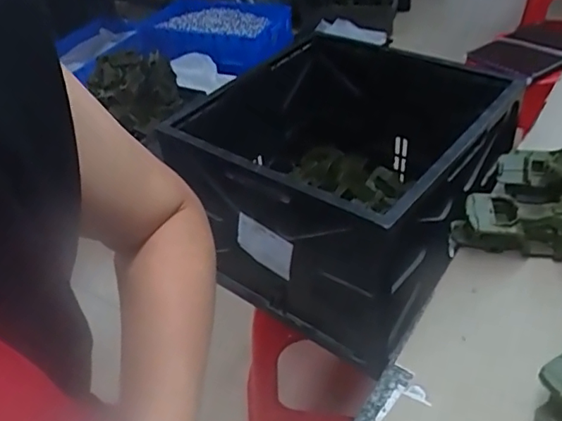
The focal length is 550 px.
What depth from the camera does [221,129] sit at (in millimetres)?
1118

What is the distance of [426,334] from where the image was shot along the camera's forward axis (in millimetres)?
638

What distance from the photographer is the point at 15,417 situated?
20.8cm

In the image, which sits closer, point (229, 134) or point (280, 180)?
point (280, 180)

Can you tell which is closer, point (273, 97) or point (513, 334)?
point (513, 334)

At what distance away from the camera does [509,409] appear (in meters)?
0.56

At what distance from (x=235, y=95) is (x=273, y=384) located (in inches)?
24.02

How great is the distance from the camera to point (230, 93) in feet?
3.48

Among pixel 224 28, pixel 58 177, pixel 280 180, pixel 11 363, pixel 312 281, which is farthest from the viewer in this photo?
pixel 224 28

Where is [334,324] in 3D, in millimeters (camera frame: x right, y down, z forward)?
(85, 183, 876)

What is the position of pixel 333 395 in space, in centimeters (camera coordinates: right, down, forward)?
(10.4, 36.9, 109.5)

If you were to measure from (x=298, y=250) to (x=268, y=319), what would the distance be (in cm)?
30.9

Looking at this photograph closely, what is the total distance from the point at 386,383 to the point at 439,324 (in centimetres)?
10.1

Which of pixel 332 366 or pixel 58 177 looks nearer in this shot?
pixel 58 177

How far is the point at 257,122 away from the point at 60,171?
2.748 ft

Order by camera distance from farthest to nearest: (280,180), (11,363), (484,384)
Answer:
(280,180) > (484,384) > (11,363)

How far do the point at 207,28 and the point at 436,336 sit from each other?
7.343 feet

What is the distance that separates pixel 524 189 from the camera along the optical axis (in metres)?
0.75

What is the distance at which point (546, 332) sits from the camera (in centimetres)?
61.7

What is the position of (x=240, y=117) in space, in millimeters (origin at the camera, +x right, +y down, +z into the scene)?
(-81, -183, 1084)

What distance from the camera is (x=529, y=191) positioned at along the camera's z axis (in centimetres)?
75.1

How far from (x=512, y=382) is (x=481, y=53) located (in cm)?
108.9

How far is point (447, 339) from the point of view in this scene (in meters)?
0.63
